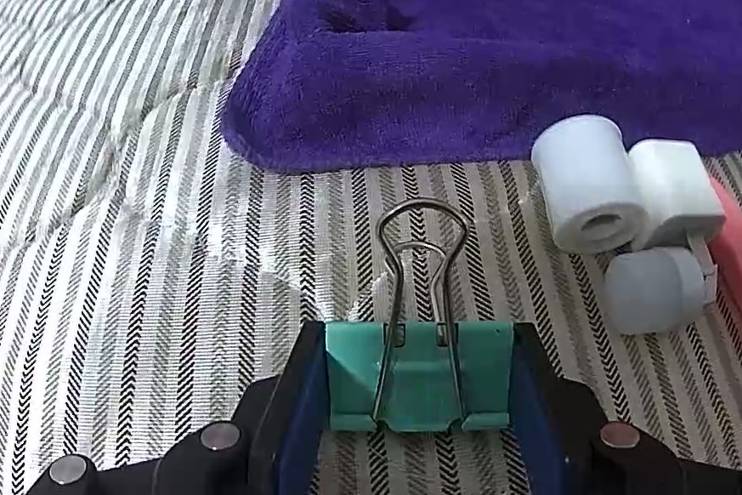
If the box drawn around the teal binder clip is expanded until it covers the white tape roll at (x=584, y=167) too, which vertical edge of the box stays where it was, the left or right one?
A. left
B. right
A
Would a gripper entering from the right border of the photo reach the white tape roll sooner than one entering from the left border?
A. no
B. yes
B
